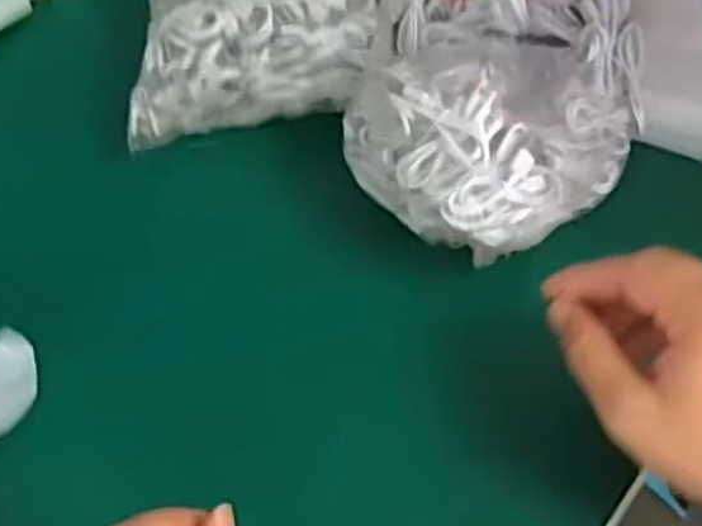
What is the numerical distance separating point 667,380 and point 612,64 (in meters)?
0.25

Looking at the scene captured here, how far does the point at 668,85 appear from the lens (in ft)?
2.12

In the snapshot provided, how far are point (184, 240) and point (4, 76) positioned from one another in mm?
233

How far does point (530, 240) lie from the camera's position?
1.712 ft

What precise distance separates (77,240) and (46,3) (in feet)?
0.68

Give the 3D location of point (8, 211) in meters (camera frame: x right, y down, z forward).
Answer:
(-0.284, -0.043, 0.756)

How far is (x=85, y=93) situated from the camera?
801 mm

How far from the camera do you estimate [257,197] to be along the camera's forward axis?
677mm

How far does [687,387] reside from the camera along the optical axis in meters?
0.38

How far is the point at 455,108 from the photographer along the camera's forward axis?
19.61 inches

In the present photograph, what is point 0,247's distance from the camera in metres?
0.75

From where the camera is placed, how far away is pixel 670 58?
2.106 feet

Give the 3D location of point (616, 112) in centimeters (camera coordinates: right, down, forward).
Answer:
(16.9, -9.6, 56.9)

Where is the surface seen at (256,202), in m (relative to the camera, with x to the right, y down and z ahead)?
(-0.070, -0.046, 0.677)

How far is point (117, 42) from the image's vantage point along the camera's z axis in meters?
0.82

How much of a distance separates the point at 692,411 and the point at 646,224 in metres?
0.23

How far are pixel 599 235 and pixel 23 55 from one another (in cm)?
50.6
